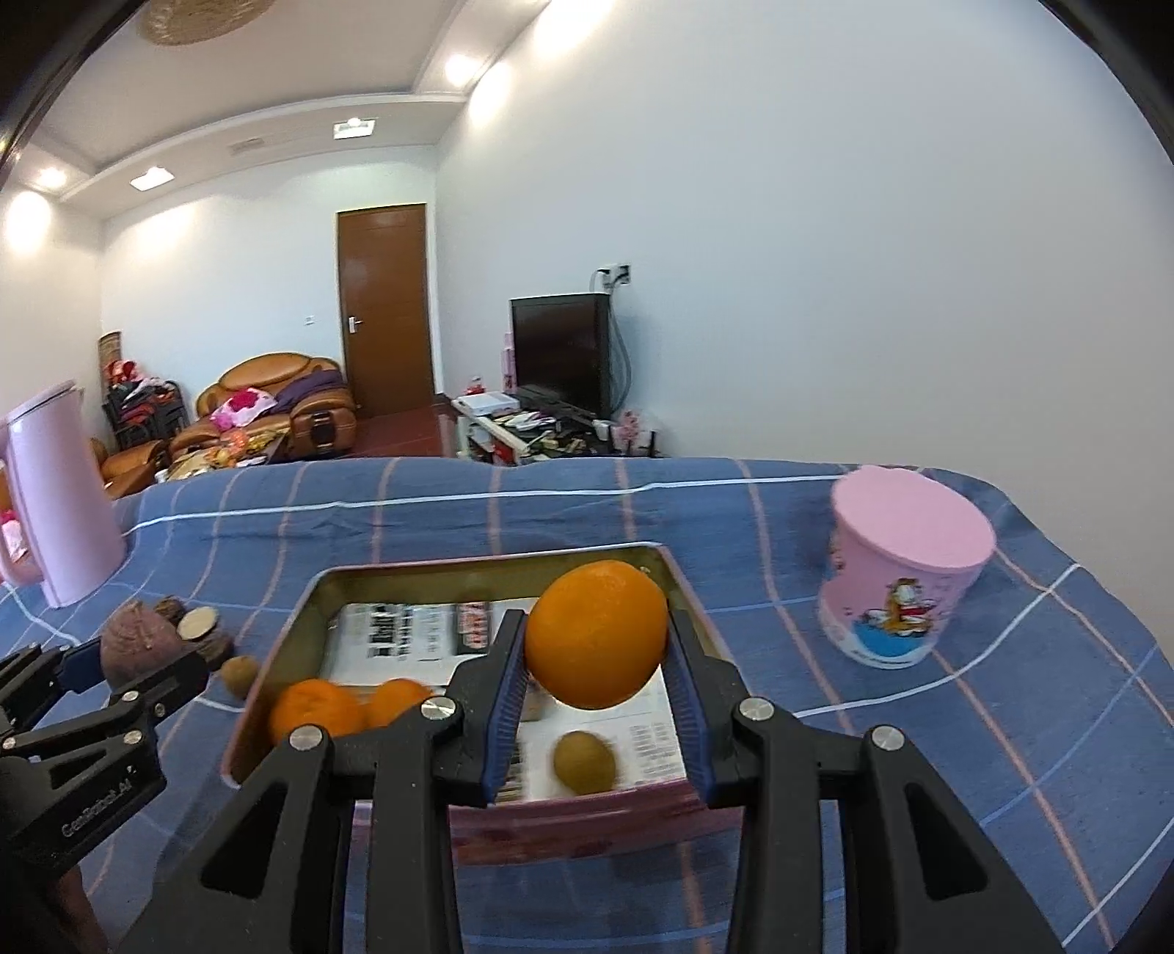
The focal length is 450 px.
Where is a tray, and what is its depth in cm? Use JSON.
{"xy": [294, 624], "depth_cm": 18.3}
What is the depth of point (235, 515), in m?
0.303
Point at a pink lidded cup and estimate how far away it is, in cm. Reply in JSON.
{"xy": [903, 566], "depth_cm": 17.5}
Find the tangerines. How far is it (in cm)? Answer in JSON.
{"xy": [320, 709], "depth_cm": 14.9}
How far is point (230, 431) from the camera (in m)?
2.392
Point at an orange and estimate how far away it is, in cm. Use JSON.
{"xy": [596, 633], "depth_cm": 10.1}
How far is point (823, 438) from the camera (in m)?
0.986
